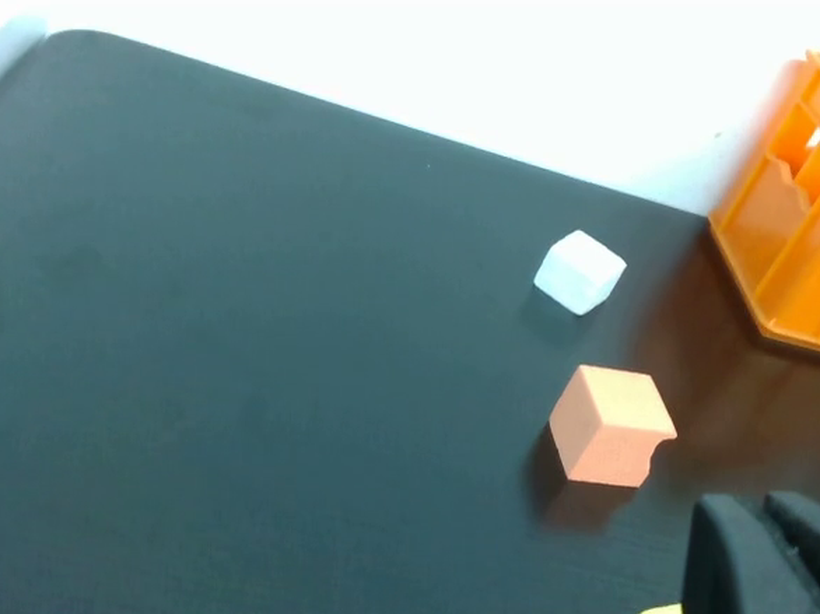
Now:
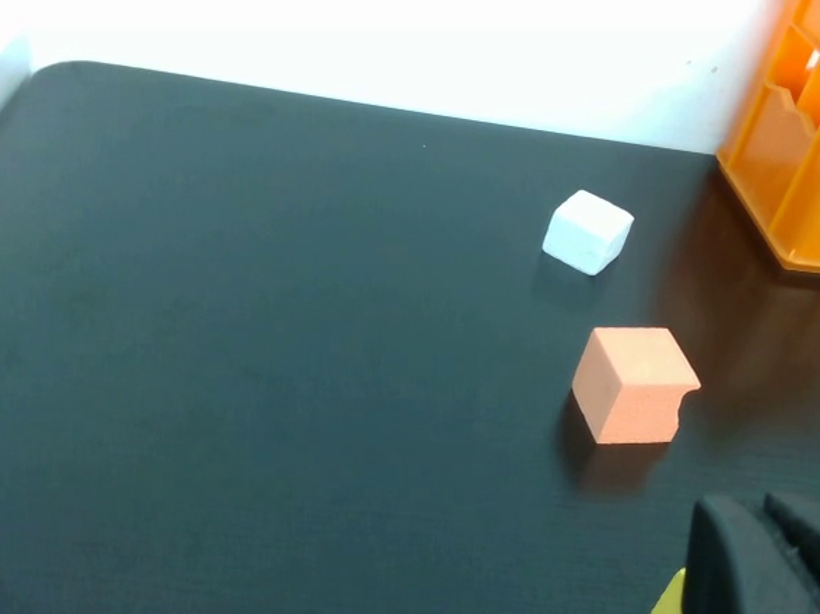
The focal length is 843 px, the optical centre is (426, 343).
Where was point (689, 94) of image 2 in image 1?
[690, 155]
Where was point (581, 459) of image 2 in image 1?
[549, 493]
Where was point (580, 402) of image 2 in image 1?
[555, 436]
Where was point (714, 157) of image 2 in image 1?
[706, 219]
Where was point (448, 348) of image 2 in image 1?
[432, 366]
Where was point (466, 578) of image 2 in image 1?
[426, 595]
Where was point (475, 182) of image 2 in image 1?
[474, 208]
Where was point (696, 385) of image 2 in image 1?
[672, 434]
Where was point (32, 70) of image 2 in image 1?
[47, 33]
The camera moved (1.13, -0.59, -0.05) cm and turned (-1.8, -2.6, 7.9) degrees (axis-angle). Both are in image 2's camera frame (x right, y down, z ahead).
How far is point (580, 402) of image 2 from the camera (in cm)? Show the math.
Match in image 1: (555, 436)
Lens distortion: small
Corrected for the turn = (555, 436) rotated by (1.8, 2.6, -7.9) degrees = (604, 389)
Parallax in x = 604 - 580 = 24 px
Pixels from centre = 604 - 426 = 178 px
Depth = (focal length * move right - pixels from centre * move ahead) / parallax = (843 * 1.13 - 178 * (-0.05)) / 24 = (952.59 - (-8.9)) / 24 = 961.49 / 24 = 40.1 cm
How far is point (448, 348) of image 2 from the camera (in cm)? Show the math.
Match in image 1: (432, 366)
Lens distortion: small
Corrected for the turn = (432, 366) rotated by (1.8, 2.6, -7.9) degrees = (471, 336)
Parallax in x = 471 - 448 = 23 px
Pixels from centre = 471 - 426 = 45 px
Depth = (focal length * move right - pixels from centre * move ahead) / parallax = (843 * 1.13 - 45 * (-0.05)) / 23 = (952.59 - (-2.25)) / 23 = 954.84 / 23 = 41.5 cm
